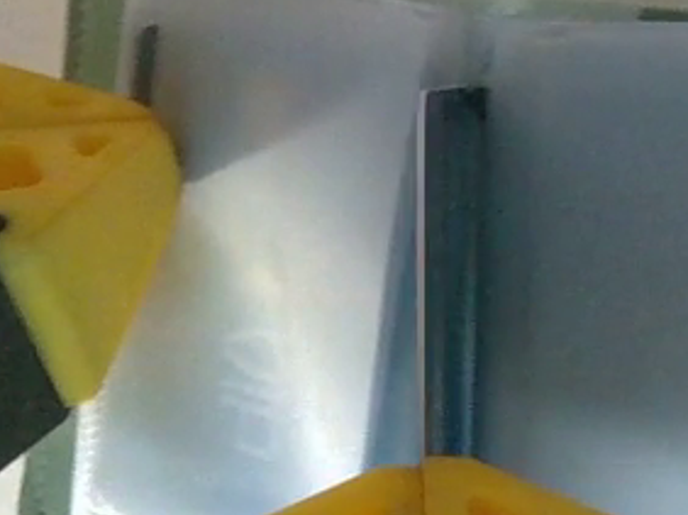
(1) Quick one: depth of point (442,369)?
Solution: Looks like 13.0 centimeters.
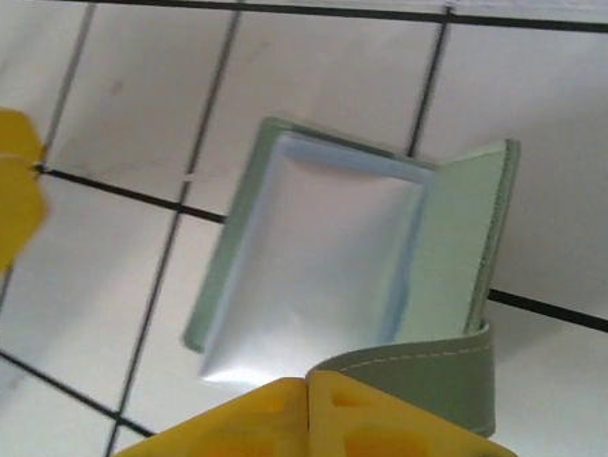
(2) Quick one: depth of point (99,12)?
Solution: Looks like 28.8 centimeters.
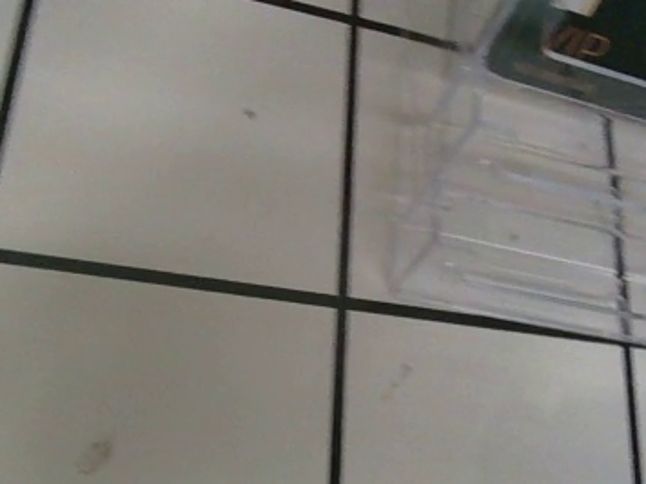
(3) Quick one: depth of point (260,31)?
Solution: Looks like 23.4 centimeters.
